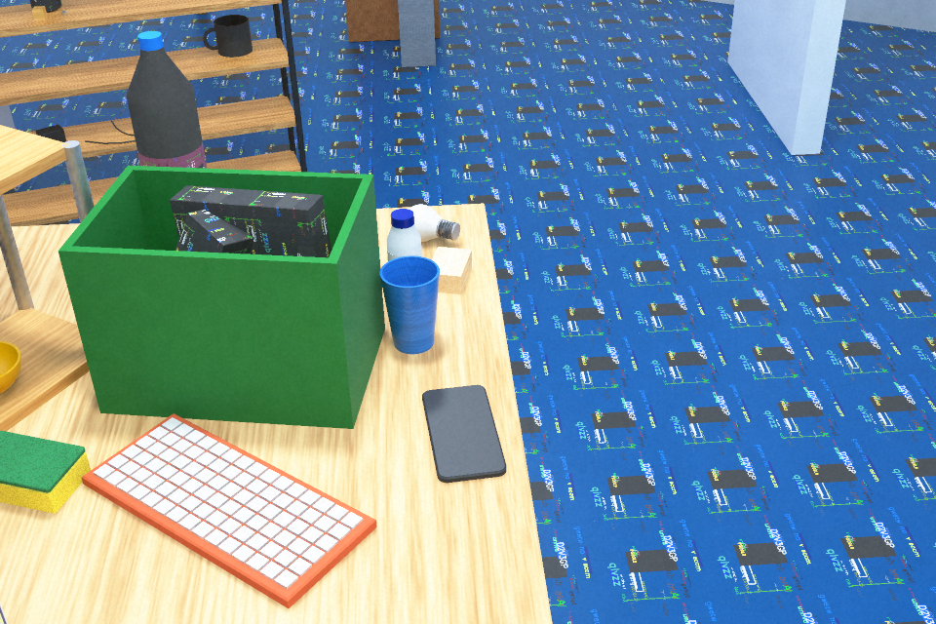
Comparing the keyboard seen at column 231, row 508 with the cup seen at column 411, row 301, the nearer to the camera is the keyboard.
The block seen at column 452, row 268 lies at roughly 1.5 m from the camera.
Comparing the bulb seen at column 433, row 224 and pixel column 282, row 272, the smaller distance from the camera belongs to pixel column 282, row 272.
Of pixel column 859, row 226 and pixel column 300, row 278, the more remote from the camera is pixel column 859, row 226.
